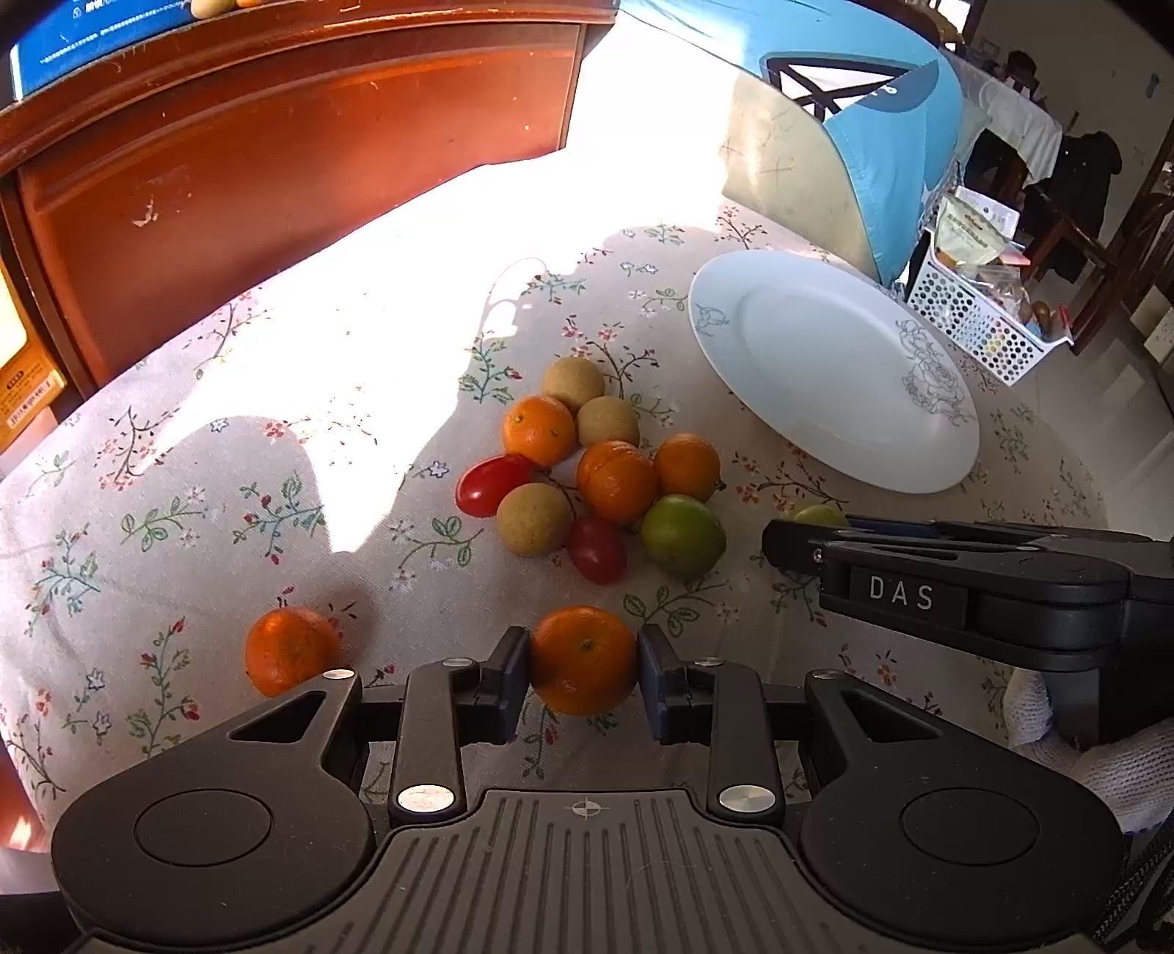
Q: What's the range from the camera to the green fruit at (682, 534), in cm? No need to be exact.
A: 19
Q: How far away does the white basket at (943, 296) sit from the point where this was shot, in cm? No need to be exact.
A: 100
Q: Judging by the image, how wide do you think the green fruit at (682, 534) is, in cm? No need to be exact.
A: 3
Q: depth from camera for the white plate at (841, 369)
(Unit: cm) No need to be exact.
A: 30
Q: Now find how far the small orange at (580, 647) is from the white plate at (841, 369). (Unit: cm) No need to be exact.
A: 25
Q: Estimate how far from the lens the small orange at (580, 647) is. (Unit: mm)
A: 137
